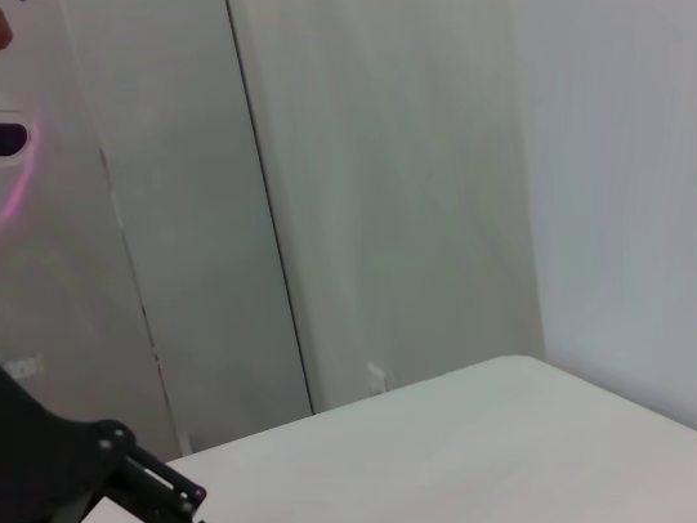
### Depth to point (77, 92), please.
1.71 m

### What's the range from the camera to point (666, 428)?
0.60 m

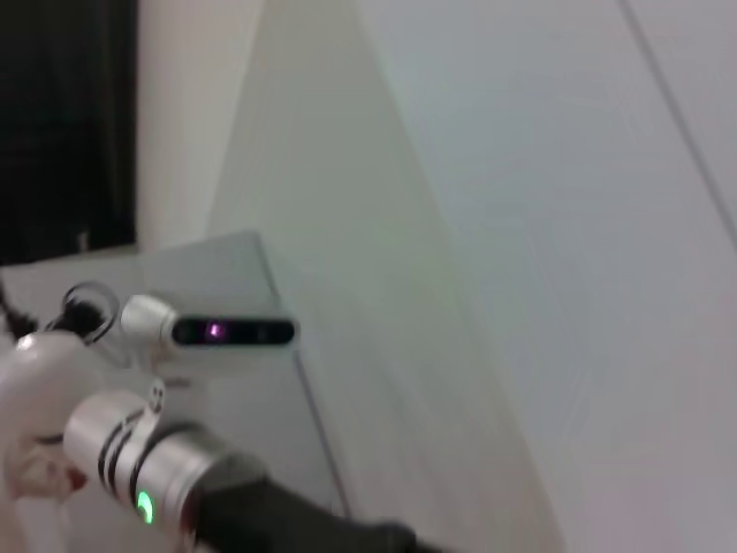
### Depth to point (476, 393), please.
1.14 m

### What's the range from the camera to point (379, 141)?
1.16 m

